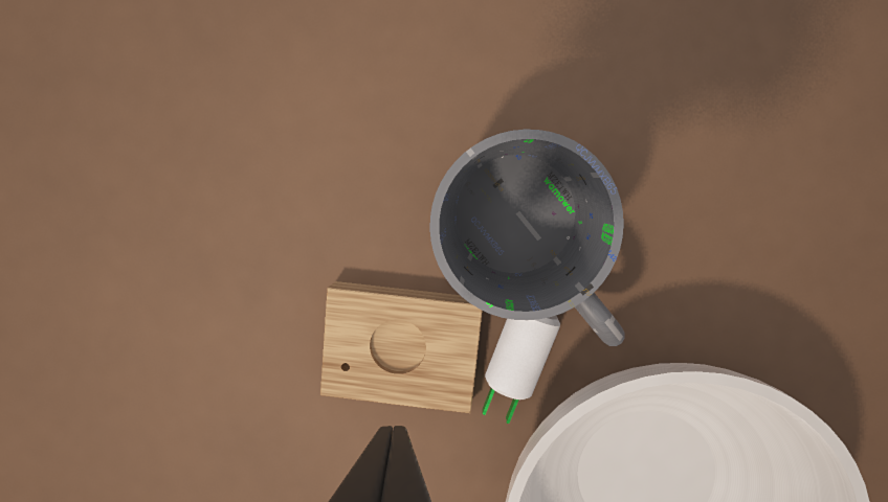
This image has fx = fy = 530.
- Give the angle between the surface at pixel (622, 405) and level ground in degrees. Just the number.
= 34
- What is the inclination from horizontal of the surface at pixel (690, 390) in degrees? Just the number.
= 42
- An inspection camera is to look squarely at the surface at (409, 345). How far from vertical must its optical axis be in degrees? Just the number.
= 0
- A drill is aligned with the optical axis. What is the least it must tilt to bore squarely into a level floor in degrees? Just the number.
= 9
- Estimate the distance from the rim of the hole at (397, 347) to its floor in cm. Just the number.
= 0.4
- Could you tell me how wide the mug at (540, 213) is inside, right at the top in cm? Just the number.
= 6.7
